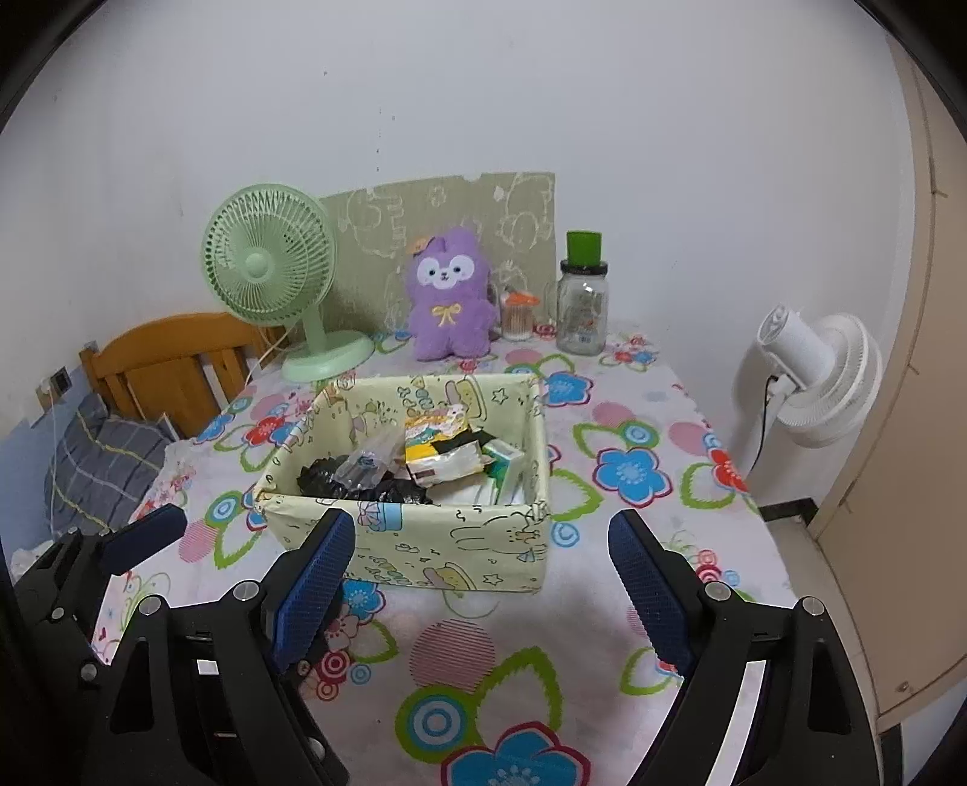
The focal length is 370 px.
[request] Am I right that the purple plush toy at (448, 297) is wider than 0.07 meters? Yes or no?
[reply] Yes
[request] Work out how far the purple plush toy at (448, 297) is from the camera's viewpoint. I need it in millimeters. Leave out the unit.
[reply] 539
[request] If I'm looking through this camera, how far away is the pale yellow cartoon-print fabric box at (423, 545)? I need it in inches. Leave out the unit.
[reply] 8.4
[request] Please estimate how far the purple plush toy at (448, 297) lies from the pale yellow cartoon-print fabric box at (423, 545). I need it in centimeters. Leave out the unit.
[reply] 41.3
